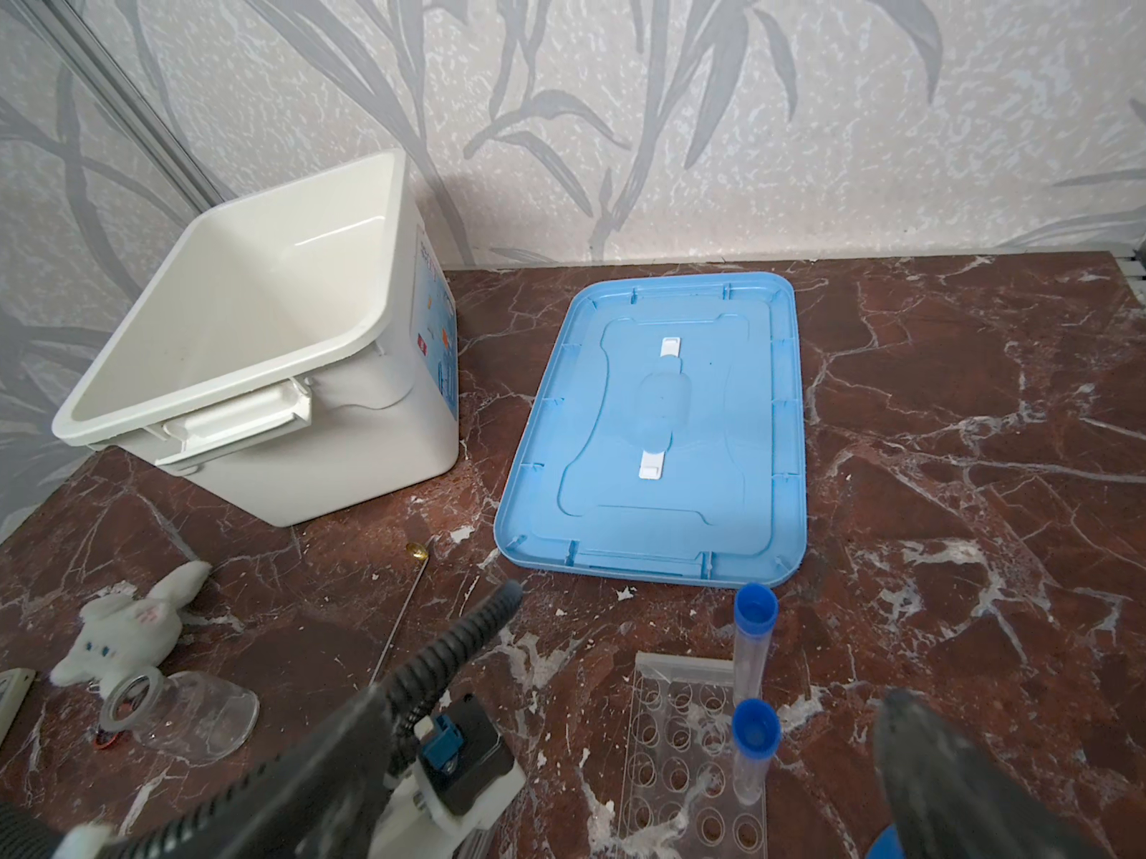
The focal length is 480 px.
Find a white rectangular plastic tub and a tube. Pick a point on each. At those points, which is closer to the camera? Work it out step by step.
White rectangular plastic tub: pixel (273, 374), depth: about 31.7 cm
Tube: pixel (756, 603), depth: about 18.0 cm
Depths: 18.0 < 31.7
Closer to the camera: tube
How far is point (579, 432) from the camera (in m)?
0.457
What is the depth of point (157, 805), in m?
0.337
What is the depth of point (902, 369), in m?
0.437
